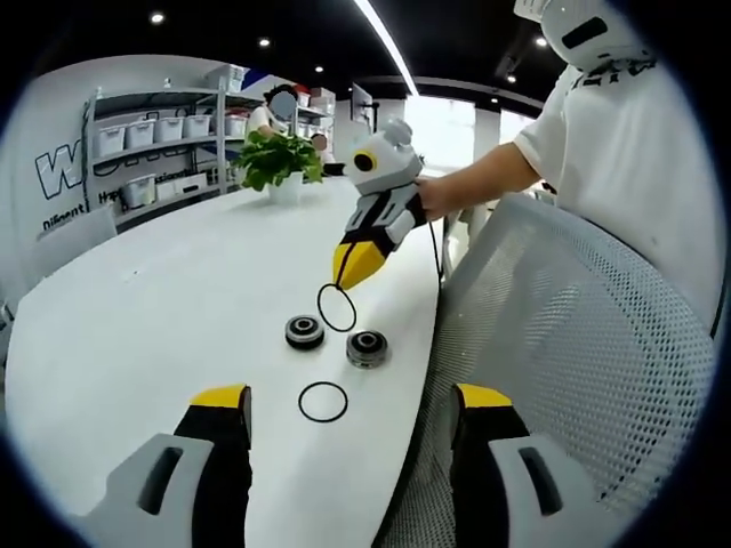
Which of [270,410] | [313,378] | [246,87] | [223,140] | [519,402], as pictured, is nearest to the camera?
[519,402]

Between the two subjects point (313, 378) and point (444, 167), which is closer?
point (313, 378)

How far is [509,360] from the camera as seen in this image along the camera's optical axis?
157 mm

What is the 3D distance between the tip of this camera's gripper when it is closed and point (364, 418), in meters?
0.090

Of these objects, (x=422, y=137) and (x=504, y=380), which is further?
(x=422, y=137)

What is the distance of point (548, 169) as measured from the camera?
258 mm

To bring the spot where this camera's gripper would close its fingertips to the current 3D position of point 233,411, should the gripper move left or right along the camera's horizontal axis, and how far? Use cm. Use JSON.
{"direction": "left", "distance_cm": 5.4}

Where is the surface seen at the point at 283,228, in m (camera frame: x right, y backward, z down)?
(-0.203, -0.612, -0.129)

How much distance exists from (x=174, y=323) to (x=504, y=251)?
44.5 centimetres

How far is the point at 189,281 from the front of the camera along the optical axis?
0.360 m

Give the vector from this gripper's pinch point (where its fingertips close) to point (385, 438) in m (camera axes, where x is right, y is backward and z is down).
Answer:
(0.017, -0.048, 0.072)

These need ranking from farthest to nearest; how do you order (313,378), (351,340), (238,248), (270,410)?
(238,248) → (351,340) → (313,378) → (270,410)

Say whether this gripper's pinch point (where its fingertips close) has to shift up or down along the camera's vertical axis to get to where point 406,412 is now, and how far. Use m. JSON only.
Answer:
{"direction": "down", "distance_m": 0.061}

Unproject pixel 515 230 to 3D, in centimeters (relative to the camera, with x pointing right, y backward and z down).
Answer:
(19.0, -24.9, -5.8)

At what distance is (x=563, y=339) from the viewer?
11.4 centimetres

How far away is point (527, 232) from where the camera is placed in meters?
0.223

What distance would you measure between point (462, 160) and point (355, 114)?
3795 millimetres

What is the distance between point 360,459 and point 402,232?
204mm

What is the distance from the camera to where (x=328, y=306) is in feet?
1.059

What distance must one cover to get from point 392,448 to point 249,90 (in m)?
4.089

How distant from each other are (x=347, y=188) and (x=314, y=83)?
4.184 metres

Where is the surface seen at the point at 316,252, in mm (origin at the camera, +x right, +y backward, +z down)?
(-87, -479, -49)

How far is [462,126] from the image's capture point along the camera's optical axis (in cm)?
424.0

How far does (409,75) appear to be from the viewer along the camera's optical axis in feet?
11.137

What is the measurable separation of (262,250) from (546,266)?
489 millimetres

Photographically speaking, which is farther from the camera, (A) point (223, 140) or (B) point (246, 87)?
(B) point (246, 87)

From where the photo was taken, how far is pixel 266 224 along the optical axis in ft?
2.139
